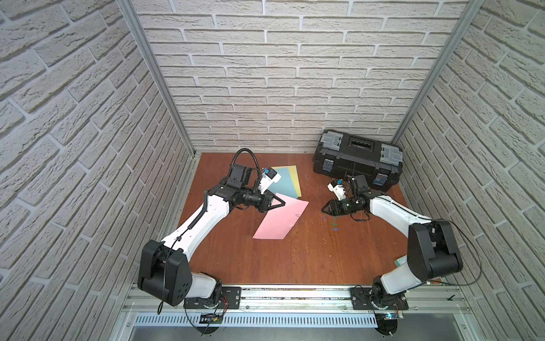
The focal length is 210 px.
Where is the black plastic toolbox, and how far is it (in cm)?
(382, 161), 95.2 cm
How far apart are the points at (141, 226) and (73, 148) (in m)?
0.40
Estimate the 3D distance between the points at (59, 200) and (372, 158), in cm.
109.4
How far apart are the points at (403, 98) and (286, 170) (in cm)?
68.4
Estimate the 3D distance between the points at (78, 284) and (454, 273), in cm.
95.8
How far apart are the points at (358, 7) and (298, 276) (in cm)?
101.1
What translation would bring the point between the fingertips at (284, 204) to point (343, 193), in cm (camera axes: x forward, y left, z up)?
9.4, -24.1, 3.2
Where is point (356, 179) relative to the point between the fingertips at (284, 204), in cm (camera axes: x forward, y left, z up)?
0.2, -26.0, 9.2
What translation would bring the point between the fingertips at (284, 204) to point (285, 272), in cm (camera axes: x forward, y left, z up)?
7.2, -0.5, -28.0
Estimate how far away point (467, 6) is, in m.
0.71
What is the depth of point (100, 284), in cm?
63.4
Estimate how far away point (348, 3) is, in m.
0.72
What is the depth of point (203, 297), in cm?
61.8
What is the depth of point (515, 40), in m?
0.59
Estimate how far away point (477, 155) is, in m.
0.70
